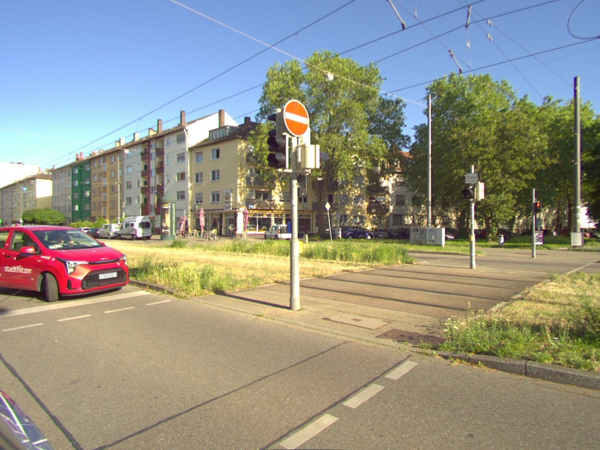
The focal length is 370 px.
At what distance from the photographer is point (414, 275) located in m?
10.8

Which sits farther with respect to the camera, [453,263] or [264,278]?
[453,263]

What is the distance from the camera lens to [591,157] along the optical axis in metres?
39.0

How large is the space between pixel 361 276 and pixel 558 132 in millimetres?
48765

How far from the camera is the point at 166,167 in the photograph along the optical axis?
58.8 metres

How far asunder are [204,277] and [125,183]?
66.5m

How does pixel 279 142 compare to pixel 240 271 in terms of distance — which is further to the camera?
pixel 240 271

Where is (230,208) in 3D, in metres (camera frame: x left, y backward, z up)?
(8.90, -48.01, 2.06)

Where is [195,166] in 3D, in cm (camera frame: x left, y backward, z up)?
(1500, -5395, 814)

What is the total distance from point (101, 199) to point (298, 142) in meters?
81.3

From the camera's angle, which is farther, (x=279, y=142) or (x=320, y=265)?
(x=320, y=265)

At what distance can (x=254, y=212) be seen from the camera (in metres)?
48.4

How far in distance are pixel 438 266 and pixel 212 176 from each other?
139ft

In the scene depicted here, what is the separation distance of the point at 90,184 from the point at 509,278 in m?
87.2

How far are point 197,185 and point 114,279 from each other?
4703cm

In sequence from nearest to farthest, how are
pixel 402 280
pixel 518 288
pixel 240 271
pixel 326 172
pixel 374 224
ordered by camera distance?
pixel 518 288, pixel 402 280, pixel 240 271, pixel 326 172, pixel 374 224

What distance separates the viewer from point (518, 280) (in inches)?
372

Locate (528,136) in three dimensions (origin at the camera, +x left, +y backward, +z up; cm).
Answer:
(-2176, -3533, 819)

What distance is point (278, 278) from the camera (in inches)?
388

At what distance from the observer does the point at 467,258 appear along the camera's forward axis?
58.4 feet

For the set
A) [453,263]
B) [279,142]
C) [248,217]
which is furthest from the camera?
[248,217]

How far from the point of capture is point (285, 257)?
1619cm

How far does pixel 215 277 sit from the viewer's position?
9308mm
